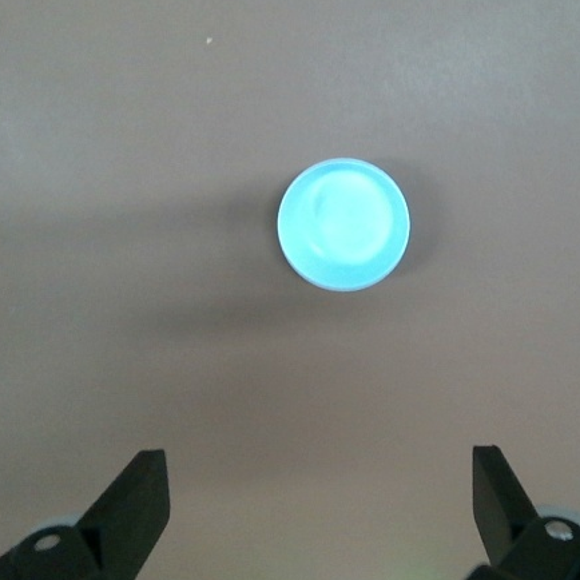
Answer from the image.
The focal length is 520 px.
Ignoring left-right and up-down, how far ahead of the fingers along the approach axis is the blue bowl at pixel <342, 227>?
35.7 centimeters
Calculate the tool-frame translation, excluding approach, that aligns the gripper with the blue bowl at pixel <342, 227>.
Right 0.2 centimeters, up 5.9 centimeters
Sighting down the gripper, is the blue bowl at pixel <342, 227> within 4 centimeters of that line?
No
